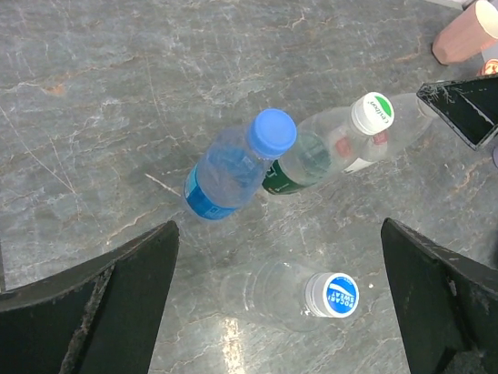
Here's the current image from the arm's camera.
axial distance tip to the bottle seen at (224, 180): 11 cm
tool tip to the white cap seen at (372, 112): 17 cm
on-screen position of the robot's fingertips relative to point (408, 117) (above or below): below
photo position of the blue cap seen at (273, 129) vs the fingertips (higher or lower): higher
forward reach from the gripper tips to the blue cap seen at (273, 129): 10 cm
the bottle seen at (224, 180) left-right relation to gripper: left
